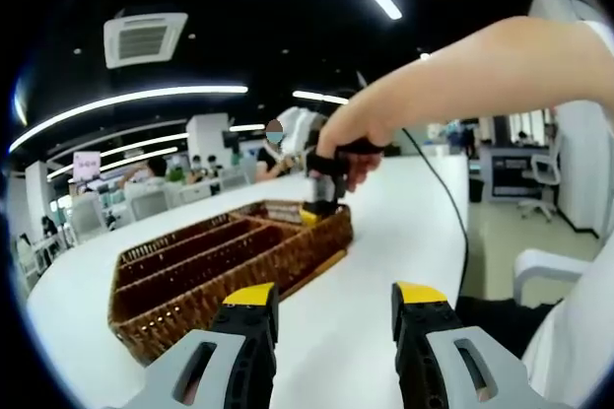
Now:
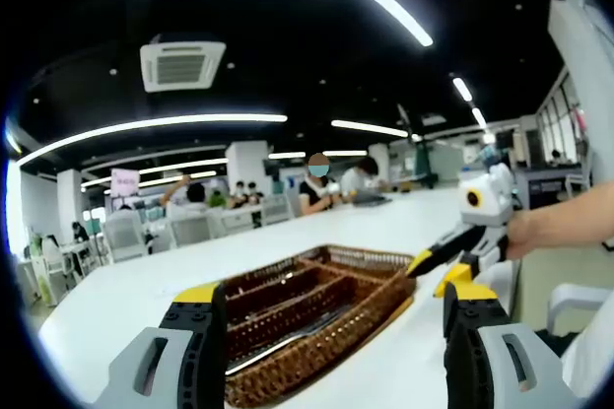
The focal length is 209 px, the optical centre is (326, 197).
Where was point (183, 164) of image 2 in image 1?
[144, 141]
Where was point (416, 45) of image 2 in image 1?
[384, 18]
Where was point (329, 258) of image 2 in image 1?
[266, 214]
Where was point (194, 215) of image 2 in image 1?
[152, 190]
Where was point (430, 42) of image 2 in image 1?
[399, 16]
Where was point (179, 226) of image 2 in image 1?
[139, 203]
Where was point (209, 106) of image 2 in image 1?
[170, 80]
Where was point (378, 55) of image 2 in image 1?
[344, 26]
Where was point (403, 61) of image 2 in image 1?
[370, 33]
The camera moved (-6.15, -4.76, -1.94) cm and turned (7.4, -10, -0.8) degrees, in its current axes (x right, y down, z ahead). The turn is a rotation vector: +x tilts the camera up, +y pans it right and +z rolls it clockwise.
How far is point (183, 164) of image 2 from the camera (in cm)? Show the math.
Same point in image 1: (144, 141)
Lens distortion: too large to triangulate
Depth by eye ≈ 403.9 cm
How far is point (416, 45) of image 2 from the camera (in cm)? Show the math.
Same point in image 1: (384, 18)
Lens distortion: too large to triangulate
Depth by eye ≈ 212.1 cm
